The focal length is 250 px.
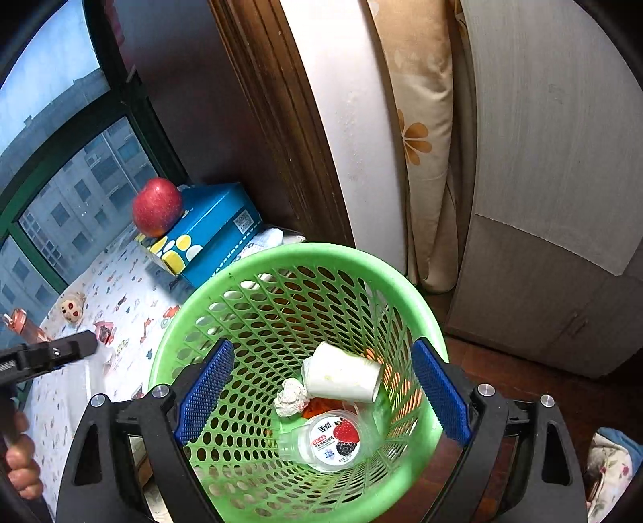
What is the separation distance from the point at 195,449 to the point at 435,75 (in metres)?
0.629

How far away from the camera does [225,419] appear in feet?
0.828

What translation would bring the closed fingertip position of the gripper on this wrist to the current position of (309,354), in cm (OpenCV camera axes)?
(-2.0, 9.2, 25.3)

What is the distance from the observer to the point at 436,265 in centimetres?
77.5

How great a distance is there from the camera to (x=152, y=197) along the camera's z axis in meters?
0.282

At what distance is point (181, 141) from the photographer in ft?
1.167

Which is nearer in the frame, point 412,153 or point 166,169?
point 412,153

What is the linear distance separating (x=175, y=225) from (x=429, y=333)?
364mm

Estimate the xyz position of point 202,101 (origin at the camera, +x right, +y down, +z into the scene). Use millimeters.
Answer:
(-160, -233, 246)

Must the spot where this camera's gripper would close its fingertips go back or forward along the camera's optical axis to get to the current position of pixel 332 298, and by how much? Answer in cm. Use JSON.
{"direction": "forward", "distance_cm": 16.2}

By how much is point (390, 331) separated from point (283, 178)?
217 mm

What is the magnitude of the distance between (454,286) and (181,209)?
35.40 inches

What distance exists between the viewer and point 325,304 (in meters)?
0.297

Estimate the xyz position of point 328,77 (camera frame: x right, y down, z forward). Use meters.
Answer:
(0.012, -0.297, 0.287)

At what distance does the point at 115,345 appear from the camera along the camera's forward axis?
33.3cm

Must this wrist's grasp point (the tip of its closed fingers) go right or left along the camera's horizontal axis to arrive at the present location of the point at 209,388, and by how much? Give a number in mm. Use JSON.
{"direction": "left", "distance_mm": 45}

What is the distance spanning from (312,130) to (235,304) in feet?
0.775

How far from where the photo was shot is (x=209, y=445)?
0.195 metres

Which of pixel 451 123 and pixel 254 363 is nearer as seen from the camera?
pixel 254 363

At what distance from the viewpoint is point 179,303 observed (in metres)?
0.336

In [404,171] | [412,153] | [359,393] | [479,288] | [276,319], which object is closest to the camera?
[359,393]

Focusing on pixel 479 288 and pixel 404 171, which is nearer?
pixel 479 288

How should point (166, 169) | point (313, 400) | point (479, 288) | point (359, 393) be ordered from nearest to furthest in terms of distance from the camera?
1. point (359, 393)
2. point (313, 400)
3. point (479, 288)
4. point (166, 169)

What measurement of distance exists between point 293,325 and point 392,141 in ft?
1.525

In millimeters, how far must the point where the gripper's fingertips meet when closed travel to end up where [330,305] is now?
167

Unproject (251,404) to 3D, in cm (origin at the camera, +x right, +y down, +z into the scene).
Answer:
(-10.1, 19.2, 31.8)

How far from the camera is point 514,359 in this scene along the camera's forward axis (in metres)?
0.606
